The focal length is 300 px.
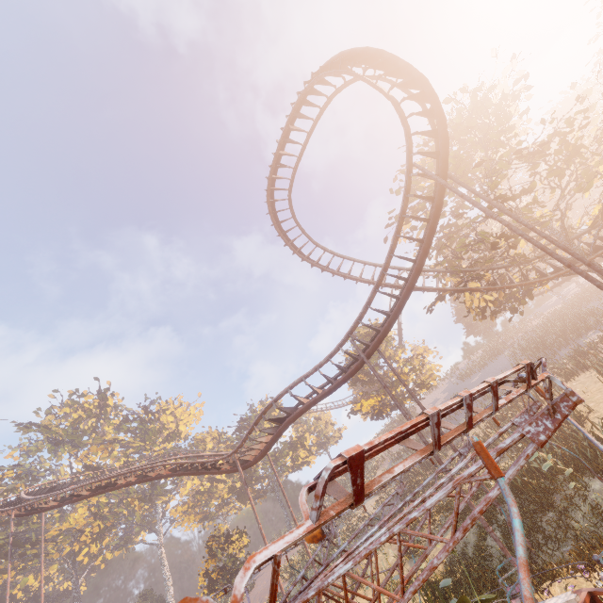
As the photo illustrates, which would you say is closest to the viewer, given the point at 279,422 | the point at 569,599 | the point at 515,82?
the point at 569,599

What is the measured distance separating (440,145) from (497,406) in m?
13.3

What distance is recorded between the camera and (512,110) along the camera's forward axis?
73.0 feet

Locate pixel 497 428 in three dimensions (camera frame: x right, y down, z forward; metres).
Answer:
(17.56, 11.38, 27.08)

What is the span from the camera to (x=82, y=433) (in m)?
53.9

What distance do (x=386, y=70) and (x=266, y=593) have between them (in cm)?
4439

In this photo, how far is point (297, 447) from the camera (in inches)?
1858

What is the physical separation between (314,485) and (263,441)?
55.7 ft

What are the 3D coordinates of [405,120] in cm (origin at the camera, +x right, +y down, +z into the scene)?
(422, -736, 1223)

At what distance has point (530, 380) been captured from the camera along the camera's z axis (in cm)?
200

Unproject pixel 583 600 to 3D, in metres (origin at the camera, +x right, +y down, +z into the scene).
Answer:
(5.35, 5.67, 5.71)

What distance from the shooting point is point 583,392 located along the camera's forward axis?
19.8m

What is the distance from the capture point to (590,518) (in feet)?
31.4

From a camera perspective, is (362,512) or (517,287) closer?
(517,287)

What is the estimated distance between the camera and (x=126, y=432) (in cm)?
5041

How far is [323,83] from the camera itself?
17.1 m

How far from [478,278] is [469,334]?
152 ft

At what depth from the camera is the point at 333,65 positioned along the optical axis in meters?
15.4

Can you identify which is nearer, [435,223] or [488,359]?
[435,223]

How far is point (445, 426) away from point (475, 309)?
968 inches

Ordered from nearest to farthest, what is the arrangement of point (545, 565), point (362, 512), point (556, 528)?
point (545, 565) → point (556, 528) → point (362, 512)

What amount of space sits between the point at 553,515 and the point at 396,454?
37986 mm

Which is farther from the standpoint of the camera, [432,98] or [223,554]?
[223,554]
